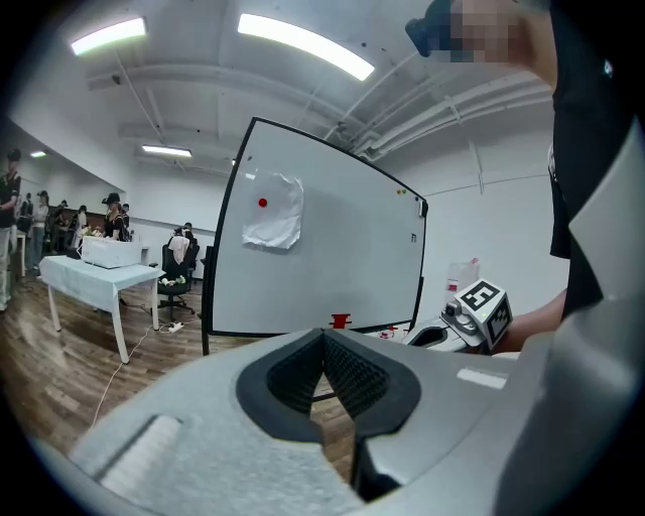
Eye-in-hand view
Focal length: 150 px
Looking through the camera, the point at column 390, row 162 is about 210.2 cm away.
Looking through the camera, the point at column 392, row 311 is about 85.3 cm away.
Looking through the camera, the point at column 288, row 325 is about 59.2 cm away.
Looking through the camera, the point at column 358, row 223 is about 71.8 cm away.
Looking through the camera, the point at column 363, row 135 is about 193.7 cm away.
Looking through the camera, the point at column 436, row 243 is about 145.5 cm away.
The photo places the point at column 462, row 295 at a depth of 20.5 cm.
